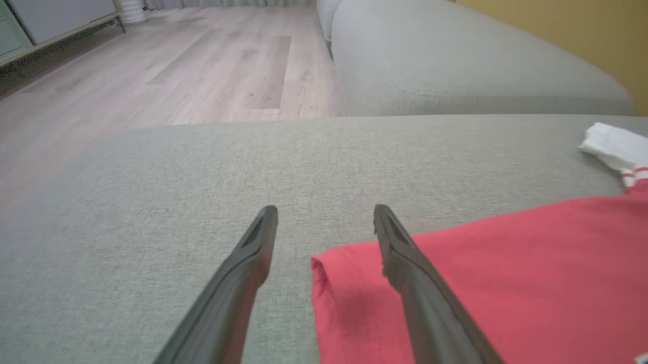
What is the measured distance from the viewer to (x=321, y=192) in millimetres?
198

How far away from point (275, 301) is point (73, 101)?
1.61 meters

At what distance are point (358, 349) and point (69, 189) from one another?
28.2 cm

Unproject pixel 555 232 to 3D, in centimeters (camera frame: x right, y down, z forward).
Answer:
(15.0, 2.5, 15.6)

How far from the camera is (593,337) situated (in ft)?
0.39

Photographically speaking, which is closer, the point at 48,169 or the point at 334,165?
the point at 334,165

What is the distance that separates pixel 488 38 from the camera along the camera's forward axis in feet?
1.93

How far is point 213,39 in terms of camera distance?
1847 millimetres

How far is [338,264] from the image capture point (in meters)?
0.14

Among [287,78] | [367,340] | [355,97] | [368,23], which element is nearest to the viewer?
[367,340]

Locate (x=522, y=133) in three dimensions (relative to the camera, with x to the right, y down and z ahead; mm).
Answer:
(218, -65, 265)

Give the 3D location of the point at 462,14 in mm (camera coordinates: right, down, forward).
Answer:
(459, -595, 796)

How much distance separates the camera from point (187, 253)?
0.16 meters

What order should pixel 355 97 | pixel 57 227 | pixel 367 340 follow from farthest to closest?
pixel 355 97 → pixel 57 227 → pixel 367 340

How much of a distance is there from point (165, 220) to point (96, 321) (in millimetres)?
73

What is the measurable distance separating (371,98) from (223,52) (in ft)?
4.92

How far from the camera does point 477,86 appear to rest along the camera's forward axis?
44.5 centimetres

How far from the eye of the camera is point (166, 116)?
103.0 centimetres

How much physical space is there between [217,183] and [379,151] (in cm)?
15.0

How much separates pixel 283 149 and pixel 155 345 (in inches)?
7.14

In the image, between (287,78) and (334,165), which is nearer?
(334,165)

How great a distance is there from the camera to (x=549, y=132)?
10.47 inches

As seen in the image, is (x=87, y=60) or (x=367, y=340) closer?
(x=367, y=340)
